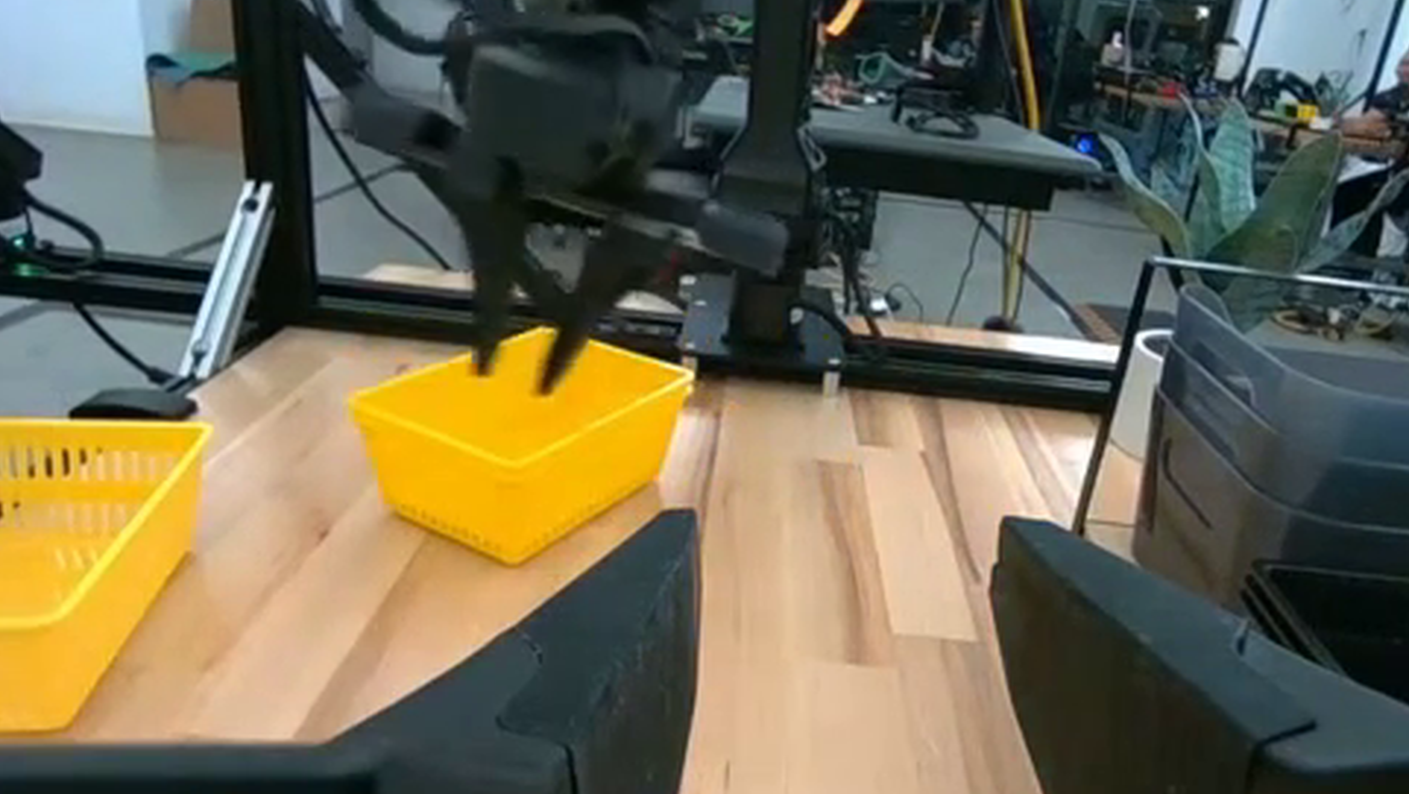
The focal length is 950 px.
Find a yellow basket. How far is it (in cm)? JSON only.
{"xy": [473, 481], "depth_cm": 44.1}
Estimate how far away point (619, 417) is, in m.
0.480
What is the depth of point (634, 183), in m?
0.371
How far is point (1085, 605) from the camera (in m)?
0.082
